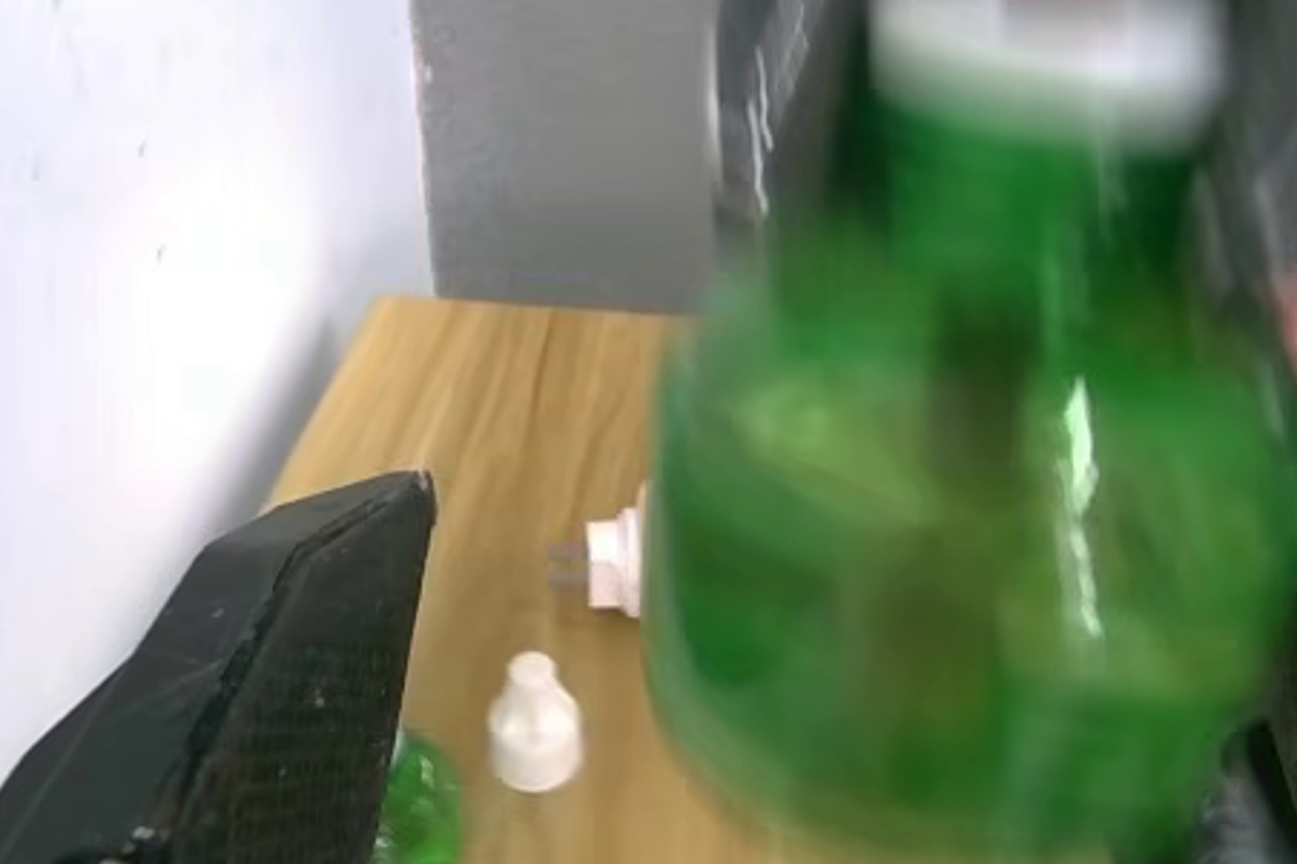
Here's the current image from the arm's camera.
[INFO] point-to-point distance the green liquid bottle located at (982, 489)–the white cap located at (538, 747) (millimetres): 286
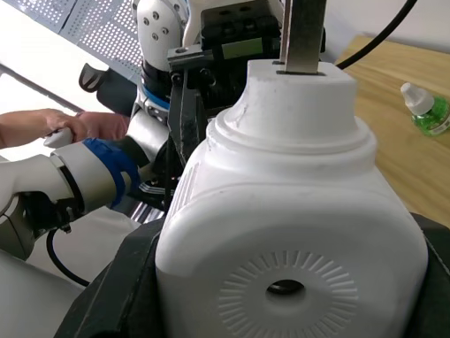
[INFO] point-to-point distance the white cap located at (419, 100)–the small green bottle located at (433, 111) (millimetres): 29
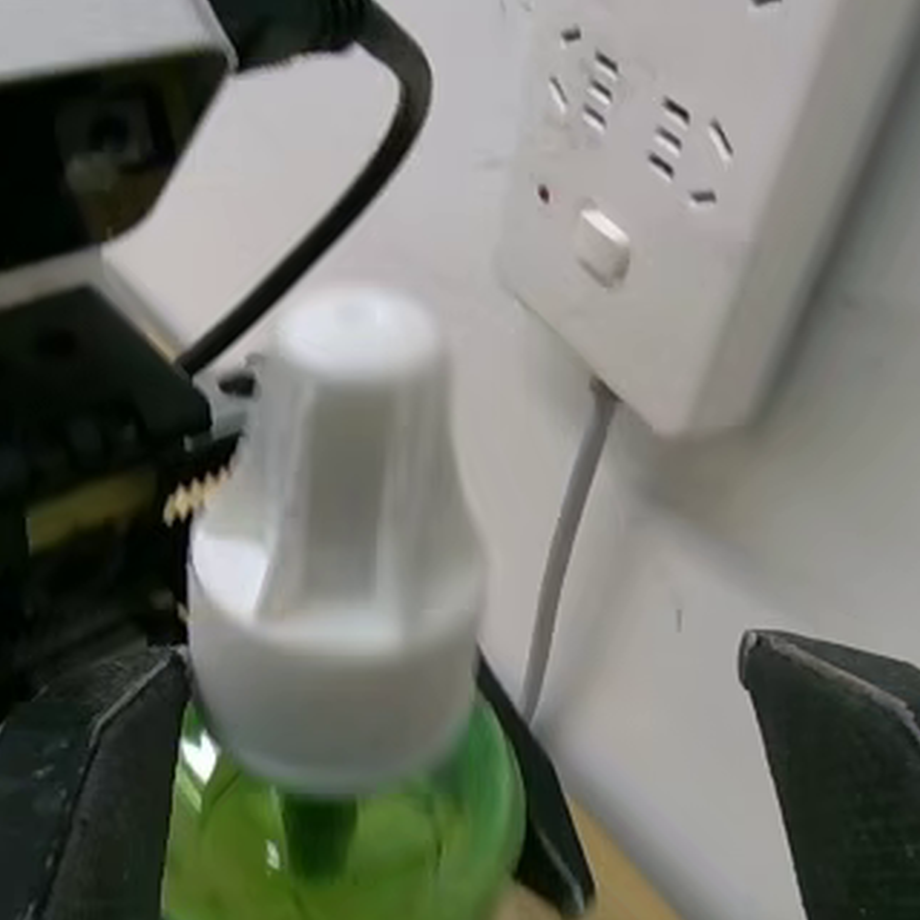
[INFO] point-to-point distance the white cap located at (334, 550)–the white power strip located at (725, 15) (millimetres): 171
